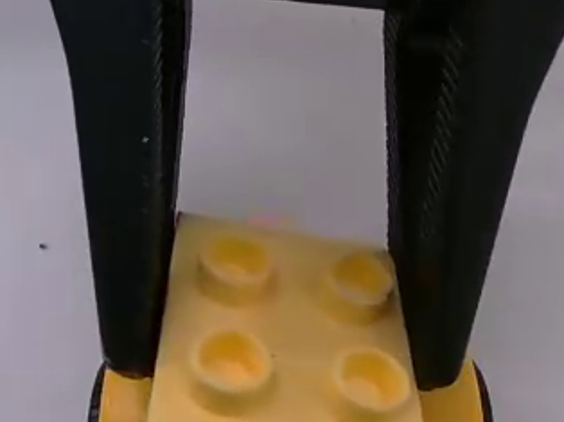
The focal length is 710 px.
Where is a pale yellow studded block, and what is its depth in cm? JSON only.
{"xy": [284, 390], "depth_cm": 8.7}
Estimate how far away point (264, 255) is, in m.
0.096
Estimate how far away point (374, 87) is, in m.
0.229
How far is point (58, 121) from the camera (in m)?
0.208
